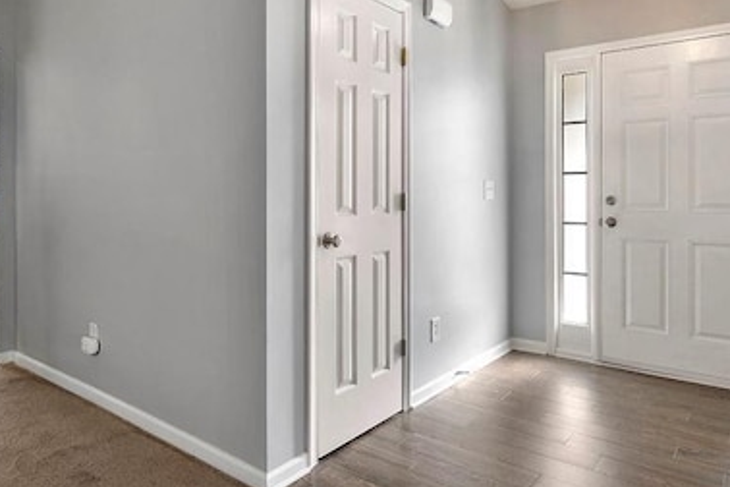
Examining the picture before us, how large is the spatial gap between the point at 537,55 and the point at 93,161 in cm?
304

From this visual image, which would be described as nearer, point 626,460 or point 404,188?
point 626,460

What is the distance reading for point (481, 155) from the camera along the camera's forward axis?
12.3 ft

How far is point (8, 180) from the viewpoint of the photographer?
4011 millimetres

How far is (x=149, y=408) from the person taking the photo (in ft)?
9.65

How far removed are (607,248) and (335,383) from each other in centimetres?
218

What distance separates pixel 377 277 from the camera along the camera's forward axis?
9.55ft

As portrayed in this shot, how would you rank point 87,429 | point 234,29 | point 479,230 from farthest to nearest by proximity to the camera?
point 479,230, point 87,429, point 234,29

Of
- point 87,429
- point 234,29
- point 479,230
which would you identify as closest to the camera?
point 234,29

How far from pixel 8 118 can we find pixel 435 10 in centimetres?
307

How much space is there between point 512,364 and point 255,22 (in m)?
2.81

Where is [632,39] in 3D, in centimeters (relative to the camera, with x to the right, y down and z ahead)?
(178, -136, 349)

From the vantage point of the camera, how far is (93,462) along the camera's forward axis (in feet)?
8.66

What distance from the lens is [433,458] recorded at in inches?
103

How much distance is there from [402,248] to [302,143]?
0.93 meters

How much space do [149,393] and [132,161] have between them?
1178 mm

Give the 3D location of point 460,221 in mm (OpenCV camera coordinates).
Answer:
(615, -154, 3544)

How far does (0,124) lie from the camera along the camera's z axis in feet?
12.9

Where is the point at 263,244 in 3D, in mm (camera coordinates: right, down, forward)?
(-405, -6, 2278)

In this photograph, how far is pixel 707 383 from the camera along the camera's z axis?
344 centimetres

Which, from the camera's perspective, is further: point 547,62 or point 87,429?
point 547,62

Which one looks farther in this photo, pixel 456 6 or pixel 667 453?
pixel 456 6

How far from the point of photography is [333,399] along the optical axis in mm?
2646
